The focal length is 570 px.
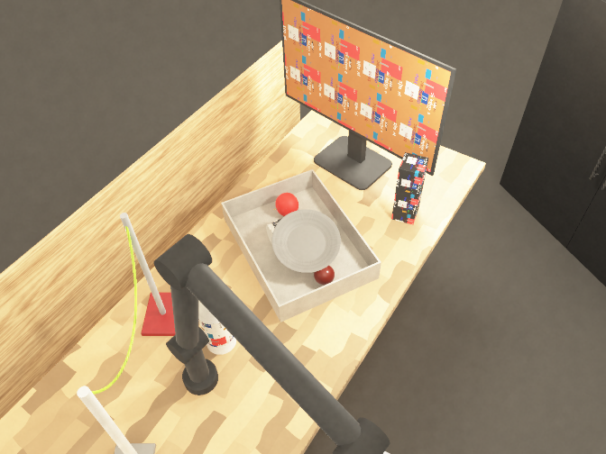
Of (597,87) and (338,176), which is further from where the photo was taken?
(597,87)

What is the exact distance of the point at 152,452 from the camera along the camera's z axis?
1259 mm

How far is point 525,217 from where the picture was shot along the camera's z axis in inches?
99.63

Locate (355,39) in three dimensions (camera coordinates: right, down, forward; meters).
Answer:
(0.142, -0.503, 1.511)

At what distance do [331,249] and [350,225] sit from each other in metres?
0.103

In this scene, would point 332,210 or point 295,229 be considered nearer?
point 295,229

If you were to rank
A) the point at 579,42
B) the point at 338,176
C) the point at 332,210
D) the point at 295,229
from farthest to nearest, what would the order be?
1. the point at 579,42
2. the point at 338,176
3. the point at 332,210
4. the point at 295,229

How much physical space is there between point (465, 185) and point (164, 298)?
3.207ft

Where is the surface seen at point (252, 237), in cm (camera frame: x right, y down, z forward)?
(-14.6, 3.0, 166.0)

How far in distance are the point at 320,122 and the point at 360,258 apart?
60.9 cm

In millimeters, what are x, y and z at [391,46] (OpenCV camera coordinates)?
(227, -462, 1440)

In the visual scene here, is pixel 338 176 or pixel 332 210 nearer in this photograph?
pixel 332 210

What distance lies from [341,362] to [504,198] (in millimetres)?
1544

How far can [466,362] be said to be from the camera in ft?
6.845

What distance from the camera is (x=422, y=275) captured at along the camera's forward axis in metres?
2.343

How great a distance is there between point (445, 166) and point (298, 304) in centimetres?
72.6

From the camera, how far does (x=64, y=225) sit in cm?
141.0

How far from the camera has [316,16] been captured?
1.564 m

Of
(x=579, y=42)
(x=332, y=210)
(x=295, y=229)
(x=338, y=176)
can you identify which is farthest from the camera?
(x=579, y=42)

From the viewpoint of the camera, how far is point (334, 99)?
1.721 meters

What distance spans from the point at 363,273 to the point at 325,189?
0.313m

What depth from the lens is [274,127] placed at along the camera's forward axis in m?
2.085

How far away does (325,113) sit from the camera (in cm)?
179.1
